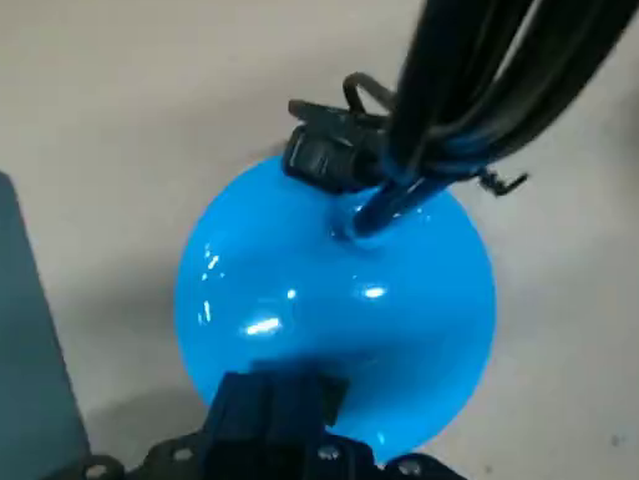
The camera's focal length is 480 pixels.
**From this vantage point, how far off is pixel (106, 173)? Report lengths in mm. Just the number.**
210

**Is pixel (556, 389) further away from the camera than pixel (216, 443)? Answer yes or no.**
yes

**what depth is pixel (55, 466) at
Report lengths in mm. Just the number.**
195

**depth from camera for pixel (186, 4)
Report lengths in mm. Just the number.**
223

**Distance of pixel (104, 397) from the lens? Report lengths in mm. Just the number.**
200

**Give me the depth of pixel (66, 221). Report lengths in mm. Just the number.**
206

